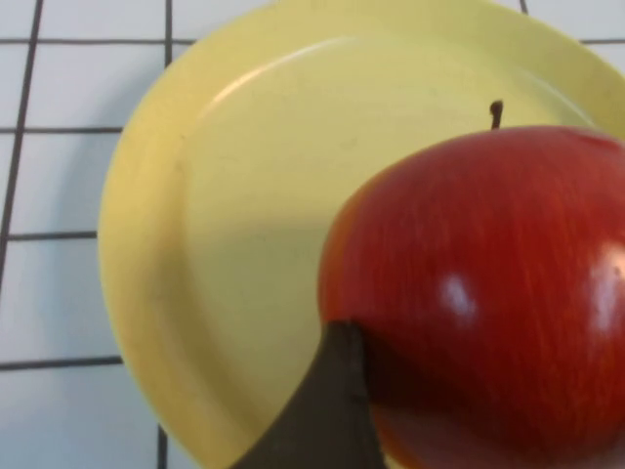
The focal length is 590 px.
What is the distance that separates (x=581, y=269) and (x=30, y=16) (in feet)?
0.744

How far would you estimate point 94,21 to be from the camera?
0.234 m

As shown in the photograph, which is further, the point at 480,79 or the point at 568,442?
the point at 480,79

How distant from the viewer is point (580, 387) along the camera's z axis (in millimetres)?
91

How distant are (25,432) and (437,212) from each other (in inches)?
5.01

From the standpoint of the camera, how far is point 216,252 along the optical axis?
0.613 feet

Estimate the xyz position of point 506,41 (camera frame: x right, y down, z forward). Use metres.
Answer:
(0.074, -0.075, 0.223)

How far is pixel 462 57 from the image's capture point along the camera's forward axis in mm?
229

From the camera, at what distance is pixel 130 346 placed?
0.498 ft

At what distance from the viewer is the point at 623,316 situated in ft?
0.300

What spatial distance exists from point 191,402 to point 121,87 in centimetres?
12.5

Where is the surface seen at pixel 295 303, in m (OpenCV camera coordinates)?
(-0.004, 0.019, 0.181)

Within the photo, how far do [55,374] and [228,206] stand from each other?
72mm

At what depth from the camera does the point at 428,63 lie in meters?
0.229

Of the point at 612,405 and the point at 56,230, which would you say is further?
the point at 56,230

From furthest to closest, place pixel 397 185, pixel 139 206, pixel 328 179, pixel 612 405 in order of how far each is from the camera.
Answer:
pixel 328 179 → pixel 139 206 → pixel 397 185 → pixel 612 405

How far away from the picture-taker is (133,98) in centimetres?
21.8

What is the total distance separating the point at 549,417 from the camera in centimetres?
9.2

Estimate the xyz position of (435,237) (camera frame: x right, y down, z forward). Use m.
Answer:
(0.022, -0.001, 0.102)

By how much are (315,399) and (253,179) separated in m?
0.125

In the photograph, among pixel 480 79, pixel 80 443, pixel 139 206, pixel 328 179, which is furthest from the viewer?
pixel 480 79

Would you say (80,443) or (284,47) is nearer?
(80,443)

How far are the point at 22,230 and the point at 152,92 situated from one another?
0.198 feet
